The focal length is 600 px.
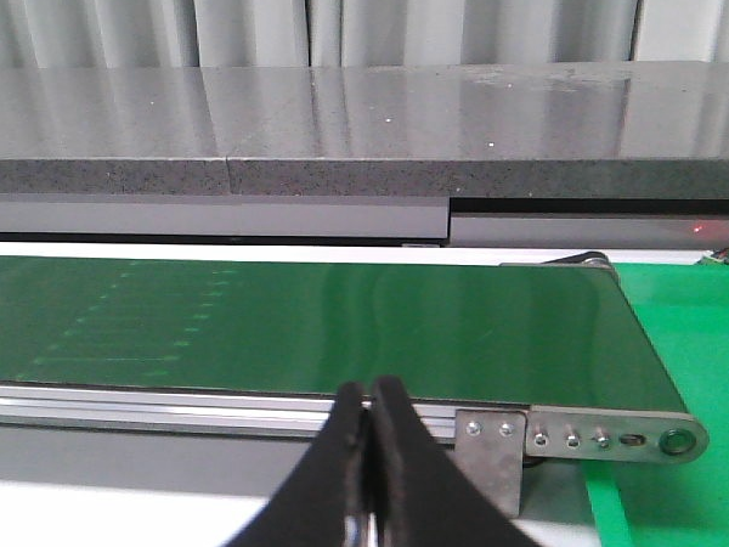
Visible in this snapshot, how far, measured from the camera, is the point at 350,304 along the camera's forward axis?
15.14 inches

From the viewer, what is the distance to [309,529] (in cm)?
6.9

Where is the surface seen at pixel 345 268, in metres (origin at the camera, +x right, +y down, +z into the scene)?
(-0.014, -0.004, 0.429)

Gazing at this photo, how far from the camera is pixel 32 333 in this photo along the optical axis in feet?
1.196

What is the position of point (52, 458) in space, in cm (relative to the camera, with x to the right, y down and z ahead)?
(-19.0, 11.3, 36.9)

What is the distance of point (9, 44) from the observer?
1.218 metres

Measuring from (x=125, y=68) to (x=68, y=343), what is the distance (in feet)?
3.087

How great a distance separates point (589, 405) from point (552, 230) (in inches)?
13.53

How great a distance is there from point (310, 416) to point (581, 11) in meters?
1.047

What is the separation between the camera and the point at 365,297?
39.2 cm

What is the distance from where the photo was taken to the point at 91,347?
34.9cm

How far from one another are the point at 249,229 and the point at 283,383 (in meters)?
0.351

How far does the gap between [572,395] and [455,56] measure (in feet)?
3.080

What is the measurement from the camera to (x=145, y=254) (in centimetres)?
60.7

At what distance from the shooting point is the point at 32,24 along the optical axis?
116.0 centimetres

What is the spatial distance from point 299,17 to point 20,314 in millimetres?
888

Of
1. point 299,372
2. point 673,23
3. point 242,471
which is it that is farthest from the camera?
point 673,23

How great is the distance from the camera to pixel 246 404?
1.013ft

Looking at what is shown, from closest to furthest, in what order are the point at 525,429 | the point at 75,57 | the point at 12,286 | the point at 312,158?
the point at 525,429
the point at 12,286
the point at 312,158
the point at 75,57

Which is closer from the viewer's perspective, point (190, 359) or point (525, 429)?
point (525, 429)

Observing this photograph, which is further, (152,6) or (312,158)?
(152,6)

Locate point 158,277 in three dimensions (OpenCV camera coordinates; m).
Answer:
(-0.146, 0.003, 0.425)

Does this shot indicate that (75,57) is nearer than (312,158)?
No
